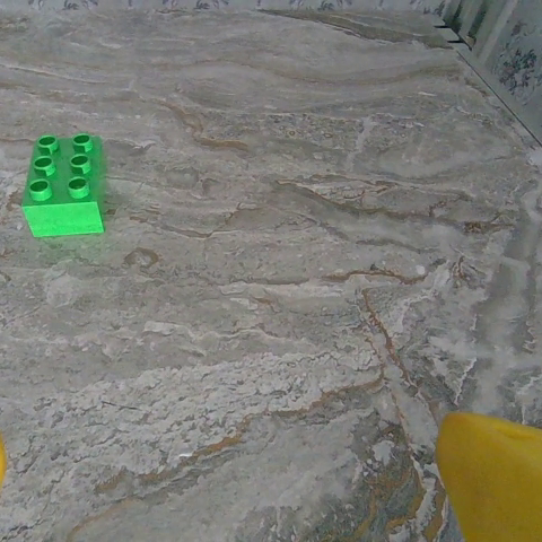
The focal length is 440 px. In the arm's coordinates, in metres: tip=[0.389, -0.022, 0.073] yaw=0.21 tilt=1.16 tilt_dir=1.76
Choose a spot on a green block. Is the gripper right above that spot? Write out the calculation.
Green block: at (62, 202)
Going straight down, the gripper lands at: (214, 504)
Gap right in the picture ≈ -0.065 m
Gap up in the picture ≈ 0.112 m
Picture right, in the arm's axes = (cos(yaw), sin(yaw)) = (cos(0.21), sin(0.21)) = (0.978, 0.208)
Picture up, in the arm's axes = (-sin(yaw), cos(yaw)) = (-0.208, 0.978)
Move = gap right × picture right + gap up × picture up = -0.065 × (0.978, 0.208) + 0.112 × (-0.208, 0.978) = (-0.087, 0.096) m
Target = tip + move = (0.389, -0.022) + (-0.087, 0.096) = (0.302, 0.074) m
Length of the move = √((-0.087)² + 0.096²) = 0.130 m
Lined up (within 0.02 m)? 0.130 ≥ 0.02, so no
